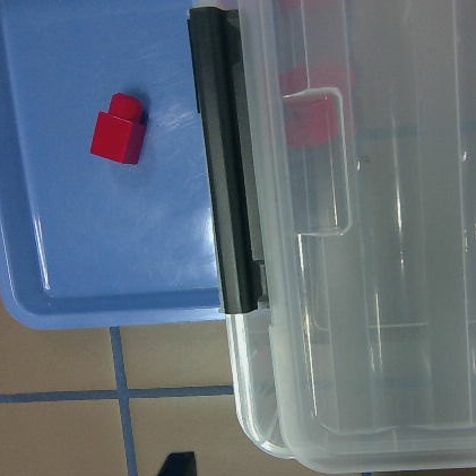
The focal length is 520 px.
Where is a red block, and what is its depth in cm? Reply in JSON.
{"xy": [120, 130], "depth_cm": 44.9}
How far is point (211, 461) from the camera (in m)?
0.53
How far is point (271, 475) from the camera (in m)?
0.53
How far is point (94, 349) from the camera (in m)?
0.52
